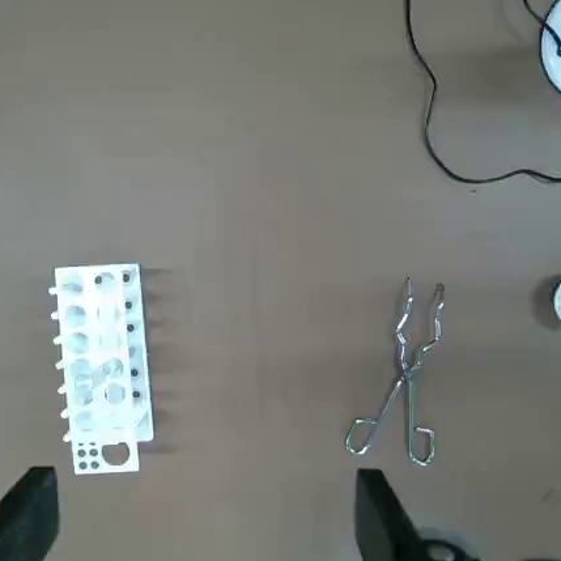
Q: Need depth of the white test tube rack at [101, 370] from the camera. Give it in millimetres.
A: 530 mm
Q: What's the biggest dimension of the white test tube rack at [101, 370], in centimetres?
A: 22 cm
